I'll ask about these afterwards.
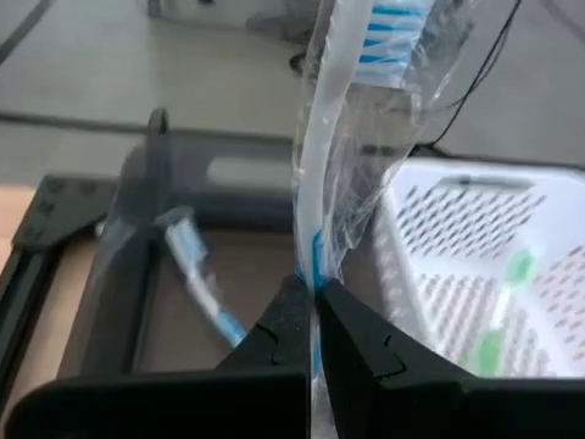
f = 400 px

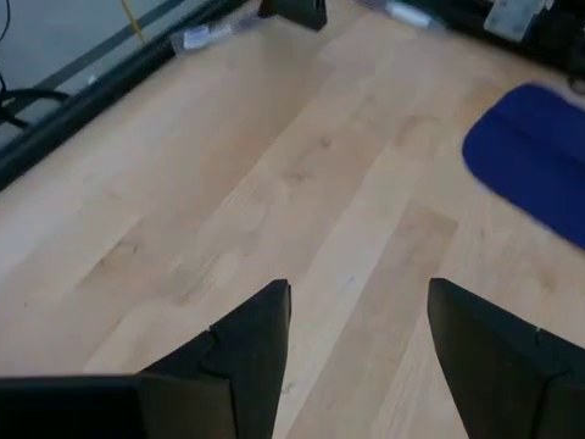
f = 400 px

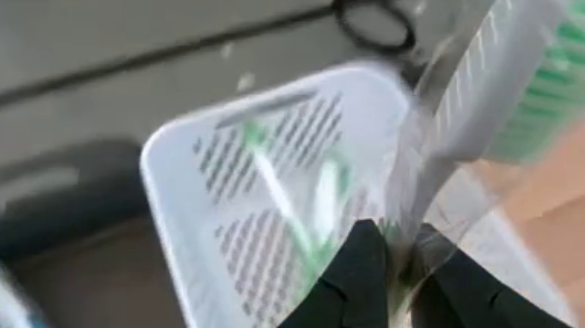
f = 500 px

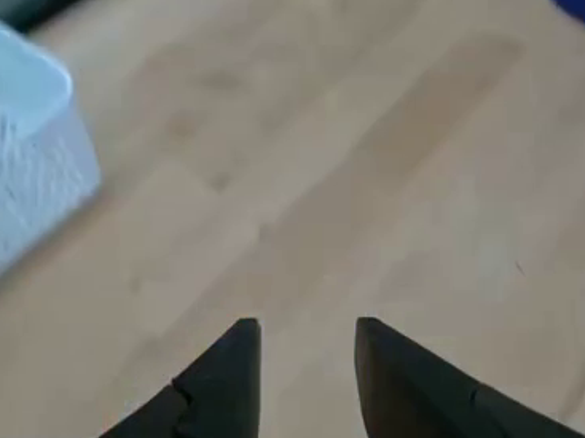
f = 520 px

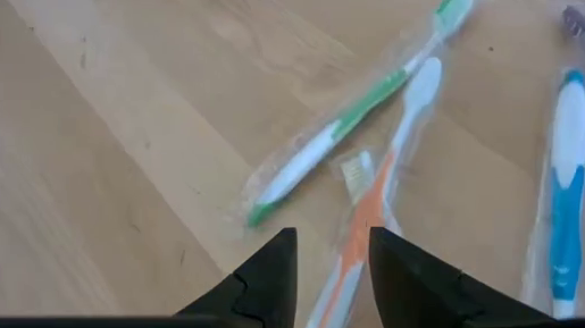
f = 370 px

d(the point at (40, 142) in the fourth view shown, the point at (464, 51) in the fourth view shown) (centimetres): 31
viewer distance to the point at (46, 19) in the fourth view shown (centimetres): 46
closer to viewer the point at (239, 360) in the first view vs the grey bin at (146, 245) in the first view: point at (239, 360) in the first view
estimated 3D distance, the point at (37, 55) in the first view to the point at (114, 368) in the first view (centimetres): 225
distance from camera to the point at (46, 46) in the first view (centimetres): 196
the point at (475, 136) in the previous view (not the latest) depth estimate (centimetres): 36
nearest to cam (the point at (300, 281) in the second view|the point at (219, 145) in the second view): point at (300, 281) in the second view
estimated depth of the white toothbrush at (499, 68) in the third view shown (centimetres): 8
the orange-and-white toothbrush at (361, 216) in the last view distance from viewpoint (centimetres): 18
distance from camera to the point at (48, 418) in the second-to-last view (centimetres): 27
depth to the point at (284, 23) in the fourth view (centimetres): 44
